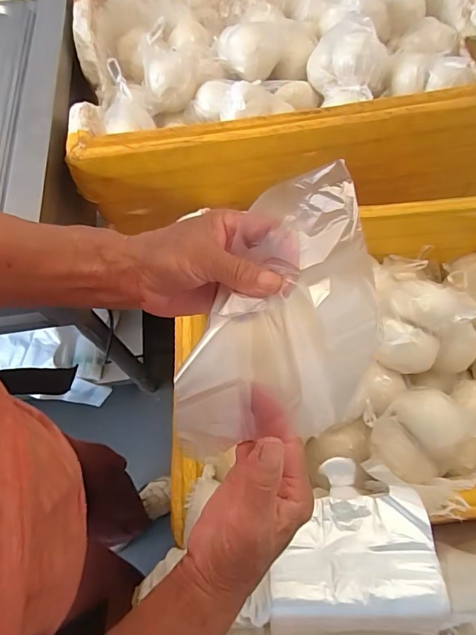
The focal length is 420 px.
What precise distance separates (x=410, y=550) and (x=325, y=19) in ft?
2.80

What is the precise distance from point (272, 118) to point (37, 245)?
0.44 meters

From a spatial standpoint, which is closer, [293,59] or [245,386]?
[245,386]

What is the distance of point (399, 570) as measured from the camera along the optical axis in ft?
1.37

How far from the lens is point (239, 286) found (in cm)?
27.4

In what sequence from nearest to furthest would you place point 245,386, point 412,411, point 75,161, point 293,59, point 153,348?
point 245,386 → point 412,411 → point 75,161 → point 293,59 → point 153,348

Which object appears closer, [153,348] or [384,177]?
[384,177]

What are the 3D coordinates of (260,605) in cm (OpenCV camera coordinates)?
(2.2, 26.6, 41.1)

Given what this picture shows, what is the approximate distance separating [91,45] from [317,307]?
74.7cm

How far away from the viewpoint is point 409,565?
0.42 metres

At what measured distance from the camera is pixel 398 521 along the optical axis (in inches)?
17.40

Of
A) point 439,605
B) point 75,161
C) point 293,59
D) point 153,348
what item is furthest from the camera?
point 153,348

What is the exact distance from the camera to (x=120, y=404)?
118.6 cm

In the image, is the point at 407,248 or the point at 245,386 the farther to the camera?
the point at 407,248

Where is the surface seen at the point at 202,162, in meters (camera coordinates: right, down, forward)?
(-0.053, -0.236, 0.635)

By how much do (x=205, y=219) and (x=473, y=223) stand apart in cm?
52.3

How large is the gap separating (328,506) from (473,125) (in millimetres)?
605

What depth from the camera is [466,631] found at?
0.59 metres

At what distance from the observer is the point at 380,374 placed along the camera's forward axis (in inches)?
21.78

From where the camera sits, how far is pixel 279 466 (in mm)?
252

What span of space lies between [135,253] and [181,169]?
1.319 feet

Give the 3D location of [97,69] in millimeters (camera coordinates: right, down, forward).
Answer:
(-253, -450, 757)

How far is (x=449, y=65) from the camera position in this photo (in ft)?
2.09
